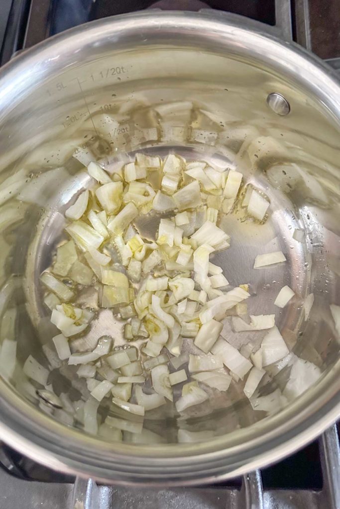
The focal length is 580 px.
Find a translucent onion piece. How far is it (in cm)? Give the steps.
Location: (254, 322)
Edge pixels: (232, 325), (275, 320)
Size in the image = sqrt((275 - 232)^2 + (325 - 320)^2) = 43 px
Physical size ≈ 2.2 cm
Distance = focal length * physical size / size in the image = 580 * 2.2 / 43 = 29.7 cm
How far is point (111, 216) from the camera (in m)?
0.321
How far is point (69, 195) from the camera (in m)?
0.326
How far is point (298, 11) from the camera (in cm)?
30.3
